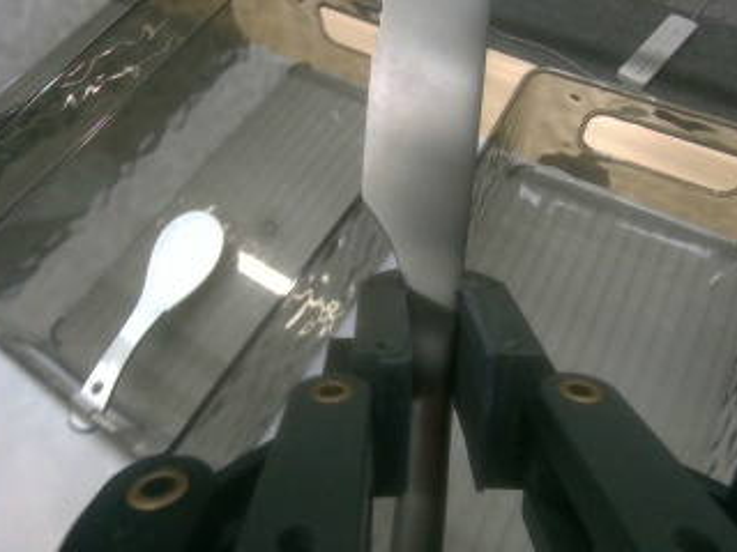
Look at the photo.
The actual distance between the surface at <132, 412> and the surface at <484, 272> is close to 21.1 centimetres.
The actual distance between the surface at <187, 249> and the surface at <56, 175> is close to 7.5 centimetres.
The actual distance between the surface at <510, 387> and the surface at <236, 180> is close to 30.1 centimetres.
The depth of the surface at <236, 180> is 33.8 centimetres.
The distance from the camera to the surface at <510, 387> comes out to 6.9 centimetres.
